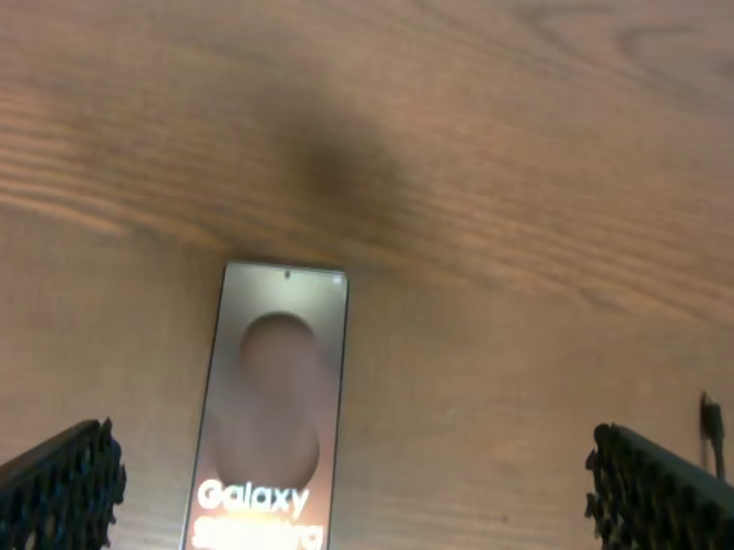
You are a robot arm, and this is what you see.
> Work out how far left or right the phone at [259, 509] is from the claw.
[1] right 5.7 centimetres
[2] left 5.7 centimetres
2
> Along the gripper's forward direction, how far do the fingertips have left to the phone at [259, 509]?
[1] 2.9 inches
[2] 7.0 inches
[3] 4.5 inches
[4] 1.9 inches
3
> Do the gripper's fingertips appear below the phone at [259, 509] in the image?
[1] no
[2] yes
1
